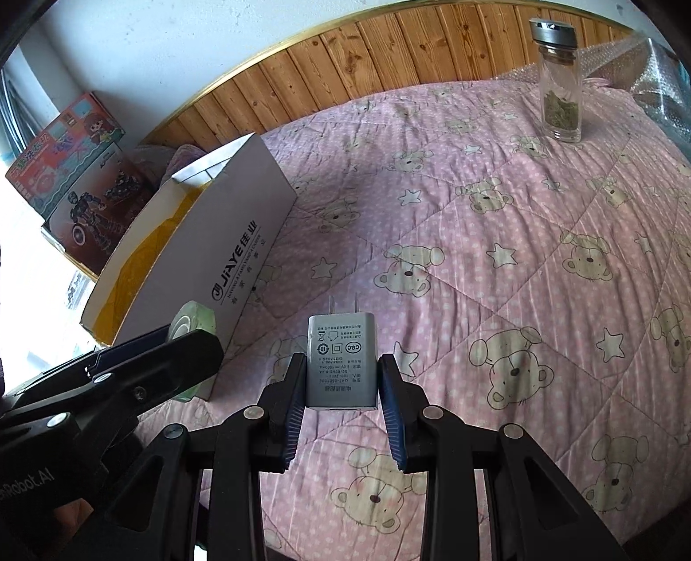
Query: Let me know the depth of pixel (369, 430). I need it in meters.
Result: 0.172 m
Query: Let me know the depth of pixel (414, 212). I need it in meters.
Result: 0.278 m
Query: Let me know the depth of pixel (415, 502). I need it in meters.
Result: 0.128 m
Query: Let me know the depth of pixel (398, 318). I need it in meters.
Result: 0.215 m
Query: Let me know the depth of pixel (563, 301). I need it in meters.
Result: 0.164 m
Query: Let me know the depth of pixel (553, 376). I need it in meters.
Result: 0.139 m
